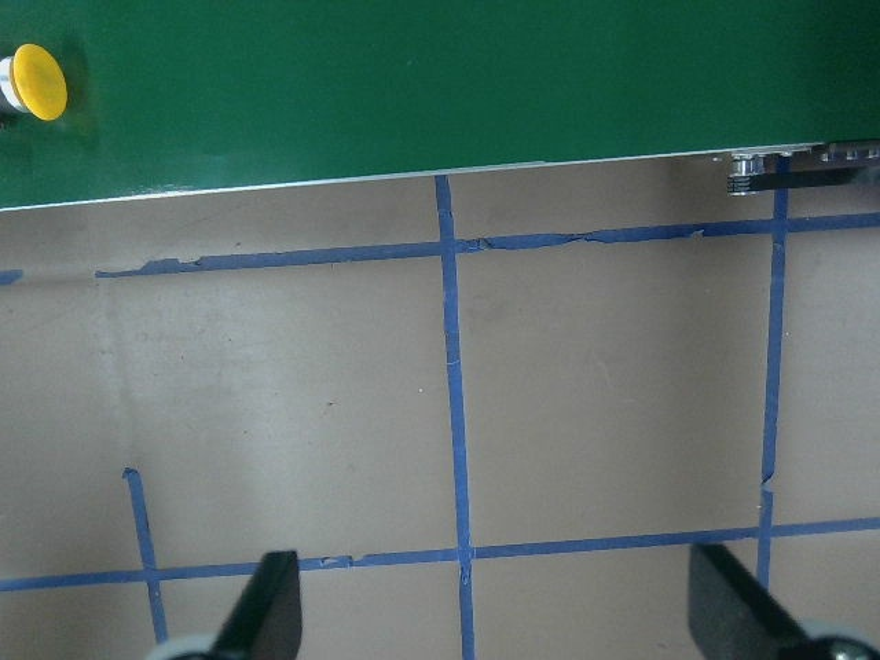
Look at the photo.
> how much to move the arm left or right and up or down so it lines up with the yellow cap at 37,79
I need it in mm.
232 millimetres to the left / 172 millimetres up
> From the tips of the fingers, how far forward along the approach axis is the yellow cap at 37,79? I need it in mm.
approx. 204 millimetres
